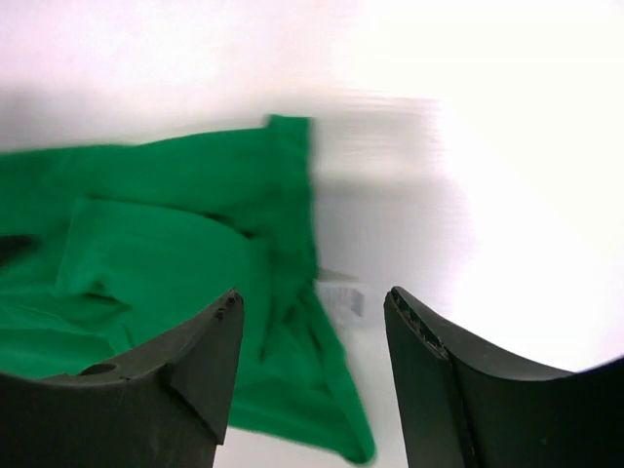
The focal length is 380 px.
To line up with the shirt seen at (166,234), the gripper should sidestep left.
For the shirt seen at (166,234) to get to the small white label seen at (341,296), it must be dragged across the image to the right.
